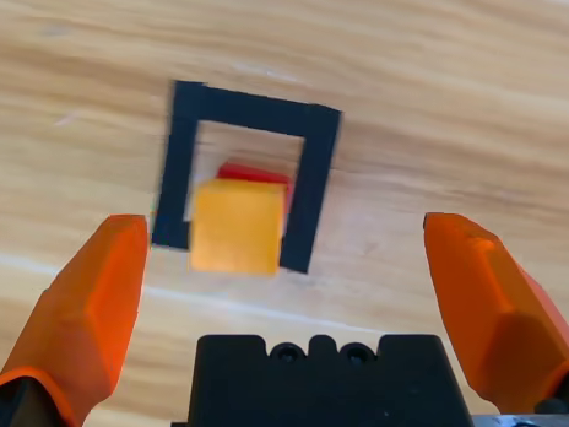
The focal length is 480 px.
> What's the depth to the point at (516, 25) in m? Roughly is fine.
0.28
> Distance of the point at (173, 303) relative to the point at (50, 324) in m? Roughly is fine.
0.22
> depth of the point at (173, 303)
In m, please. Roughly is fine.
0.31
